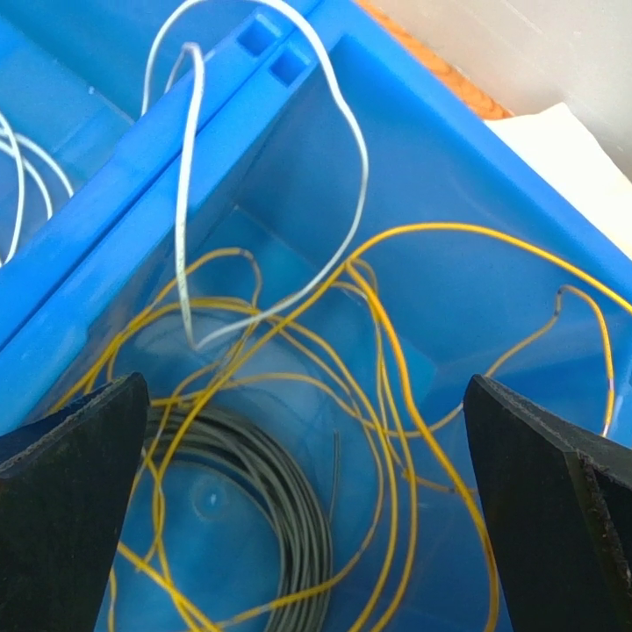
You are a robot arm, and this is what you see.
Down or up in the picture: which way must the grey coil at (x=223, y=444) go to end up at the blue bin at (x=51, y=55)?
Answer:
up
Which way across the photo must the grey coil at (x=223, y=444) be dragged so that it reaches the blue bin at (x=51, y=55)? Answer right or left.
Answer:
left
